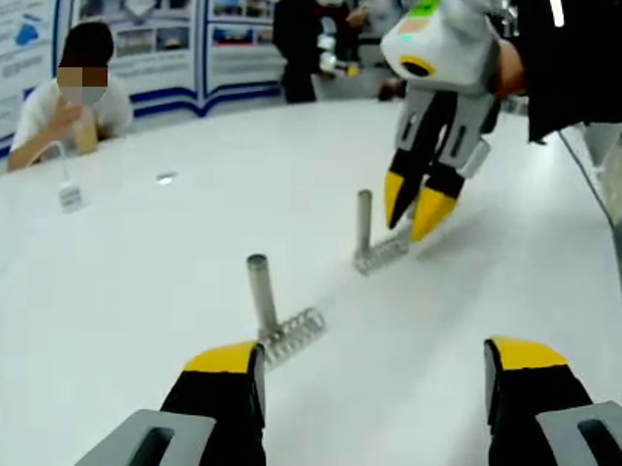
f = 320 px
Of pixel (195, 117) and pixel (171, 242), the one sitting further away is pixel (195, 117).
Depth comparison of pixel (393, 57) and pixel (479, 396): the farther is pixel (393, 57).
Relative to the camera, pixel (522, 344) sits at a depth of 85 mm.
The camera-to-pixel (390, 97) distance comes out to 1510 mm.
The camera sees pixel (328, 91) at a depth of 1471 mm.
